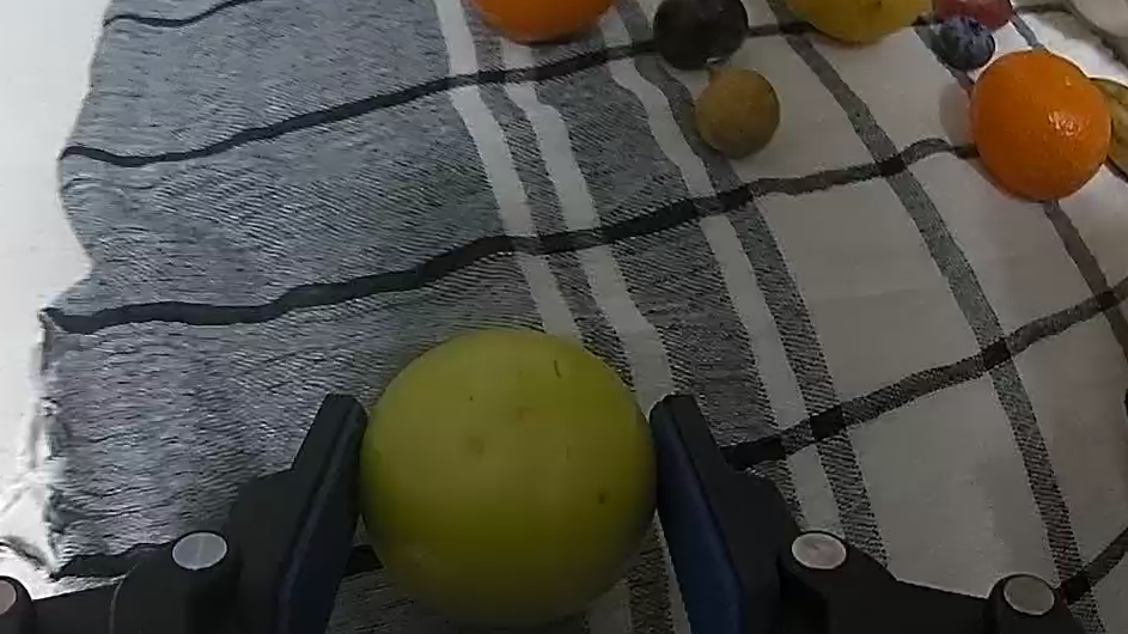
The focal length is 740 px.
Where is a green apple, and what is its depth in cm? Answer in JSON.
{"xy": [505, 451], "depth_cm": 9.2}
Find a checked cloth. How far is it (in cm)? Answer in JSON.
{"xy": [312, 176], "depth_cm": 18.7}
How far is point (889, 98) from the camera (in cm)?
20.6
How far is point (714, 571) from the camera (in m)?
0.07
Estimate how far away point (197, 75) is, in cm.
21.1
